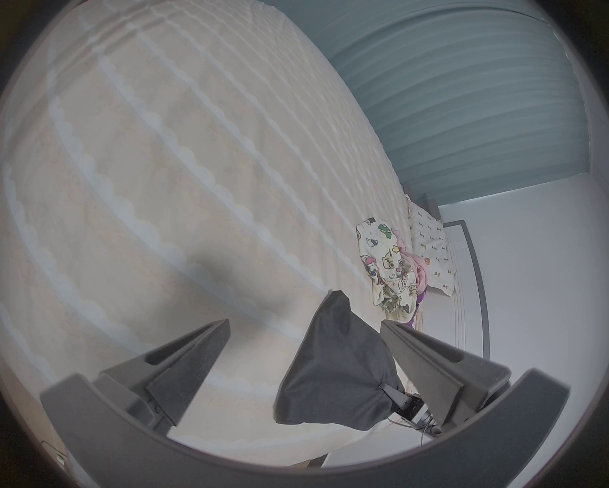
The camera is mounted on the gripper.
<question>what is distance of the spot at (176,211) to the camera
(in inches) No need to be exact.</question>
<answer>5</answer>
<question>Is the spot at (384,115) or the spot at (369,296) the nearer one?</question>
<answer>spot at (369,296)</answer>
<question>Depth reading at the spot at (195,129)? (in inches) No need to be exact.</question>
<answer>5</answer>
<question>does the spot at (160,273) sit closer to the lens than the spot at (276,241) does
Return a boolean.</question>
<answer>true</answer>
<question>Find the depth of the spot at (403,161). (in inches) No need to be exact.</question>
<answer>49</answer>
